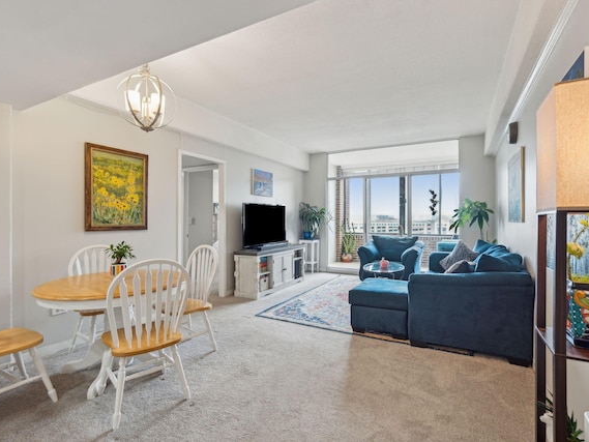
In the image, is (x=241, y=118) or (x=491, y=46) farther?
(x=241, y=118)

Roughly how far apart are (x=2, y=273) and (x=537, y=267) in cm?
357

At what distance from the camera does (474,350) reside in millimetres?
2691

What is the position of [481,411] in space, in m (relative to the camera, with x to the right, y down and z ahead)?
(1.15, 1.17, 1.93)

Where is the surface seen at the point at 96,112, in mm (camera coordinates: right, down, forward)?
(-1995, -1099, 3227)

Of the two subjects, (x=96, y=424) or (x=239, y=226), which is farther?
(x=239, y=226)

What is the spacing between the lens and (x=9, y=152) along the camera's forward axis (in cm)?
260

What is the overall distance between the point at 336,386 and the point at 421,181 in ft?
20.3

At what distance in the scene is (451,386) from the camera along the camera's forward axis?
2208mm

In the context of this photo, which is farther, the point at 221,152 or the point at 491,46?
the point at 221,152

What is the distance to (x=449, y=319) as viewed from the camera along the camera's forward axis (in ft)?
9.03

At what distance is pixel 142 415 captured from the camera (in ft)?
6.32

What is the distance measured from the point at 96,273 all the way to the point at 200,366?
1.21 metres

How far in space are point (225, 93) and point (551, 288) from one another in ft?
12.0

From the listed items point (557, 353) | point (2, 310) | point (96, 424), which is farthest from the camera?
point (2, 310)

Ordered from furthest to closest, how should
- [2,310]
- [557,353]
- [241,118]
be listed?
1. [241,118]
2. [2,310]
3. [557,353]

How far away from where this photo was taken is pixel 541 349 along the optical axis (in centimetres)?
117

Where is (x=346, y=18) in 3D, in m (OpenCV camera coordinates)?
(0.39, -1.52, 2.37)

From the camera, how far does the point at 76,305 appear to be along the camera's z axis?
1.95m

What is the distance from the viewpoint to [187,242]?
6064 millimetres

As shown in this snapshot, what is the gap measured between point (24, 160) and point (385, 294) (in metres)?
3.45

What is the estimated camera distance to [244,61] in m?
3.01

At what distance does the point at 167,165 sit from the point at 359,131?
3170 millimetres
